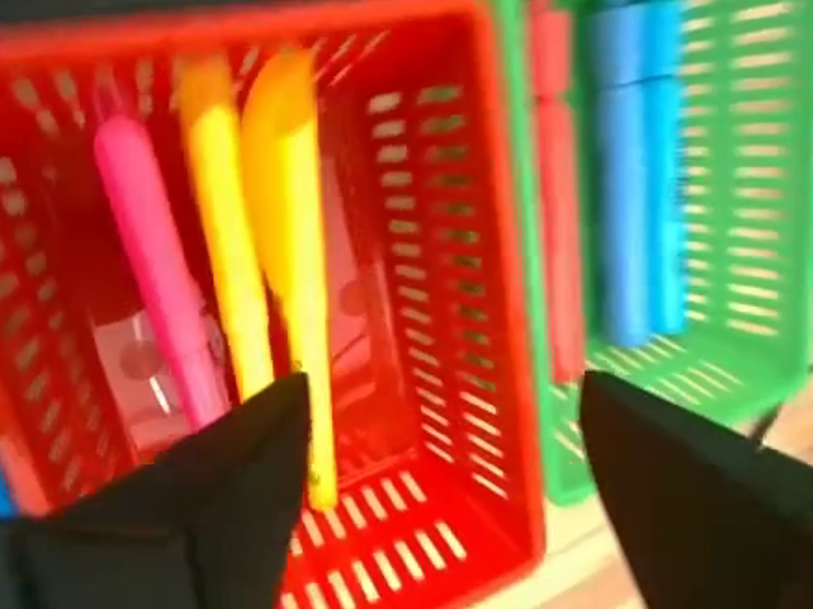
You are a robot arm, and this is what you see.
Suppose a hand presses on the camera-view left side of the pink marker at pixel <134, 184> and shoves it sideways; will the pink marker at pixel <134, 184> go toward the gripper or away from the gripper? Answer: toward the gripper
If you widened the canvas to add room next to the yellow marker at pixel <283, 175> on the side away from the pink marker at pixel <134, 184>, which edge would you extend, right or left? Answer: right
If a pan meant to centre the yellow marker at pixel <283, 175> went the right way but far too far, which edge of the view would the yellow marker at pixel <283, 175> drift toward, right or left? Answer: right
